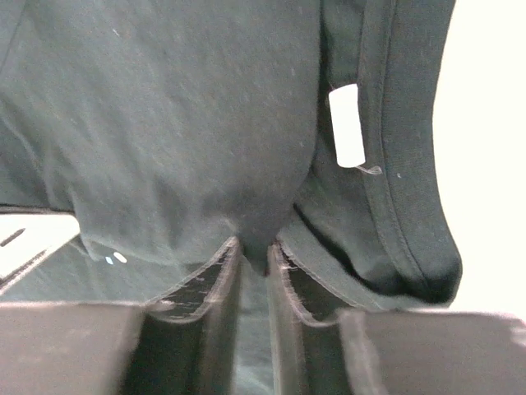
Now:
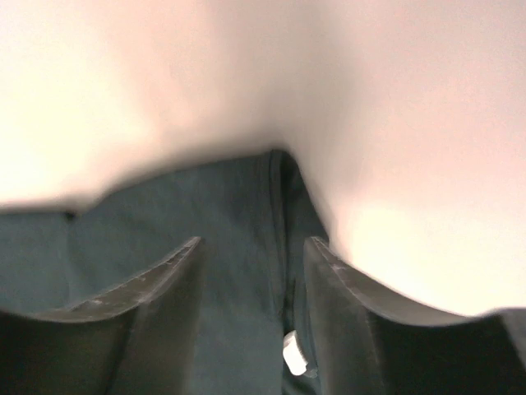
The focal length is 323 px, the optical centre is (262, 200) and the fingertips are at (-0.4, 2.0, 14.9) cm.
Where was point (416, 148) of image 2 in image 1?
out of view
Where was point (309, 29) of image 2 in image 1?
out of view
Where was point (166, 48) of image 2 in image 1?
out of view
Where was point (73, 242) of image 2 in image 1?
out of view
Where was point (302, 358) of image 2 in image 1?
[360, 140]
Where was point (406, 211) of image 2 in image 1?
out of view
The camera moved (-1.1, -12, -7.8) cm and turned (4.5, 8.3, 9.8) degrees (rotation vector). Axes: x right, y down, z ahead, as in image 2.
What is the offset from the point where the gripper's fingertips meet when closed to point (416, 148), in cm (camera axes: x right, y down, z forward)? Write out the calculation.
Same point in image 1: out of view, so can't triangulate
Estimated depth ≈ 15.1 cm
Right of the camera = (x - centre x) * depth / focal length = (416 - 262) * 15.1 / 323 = 7.2 cm
Down from the camera = (y - centre y) * depth / focal length = (148 - 200) * 15.1 / 323 = -2.4 cm
Offset = (right, down, depth) - fingertips = (7.2, -2.4, 15.1) - (-0.4, 2.0, 14.9) = (7.6, -4.4, 0.2) cm
Between the fingers? no
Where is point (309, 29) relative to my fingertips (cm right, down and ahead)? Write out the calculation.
Same point in image 1: out of view, so can't triangulate
Estimated depth ≈ 14.1 cm
Right of the camera = (x - centre x) * depth / focal length = (309 - 262) * 14.1 / 323 = 2.1 cm
Down from the camera = (y - centre y) * depth / focal length = (29 - 200) * 14.1 / 323 = -7.5 cm
Offset = (right, down, depth) - fingertips = (2.1, -7.5, 14.1) - (-0.4, 2.0, 14.9) = (2.5, -9.5, -0.8) cm
Between the fingers? no
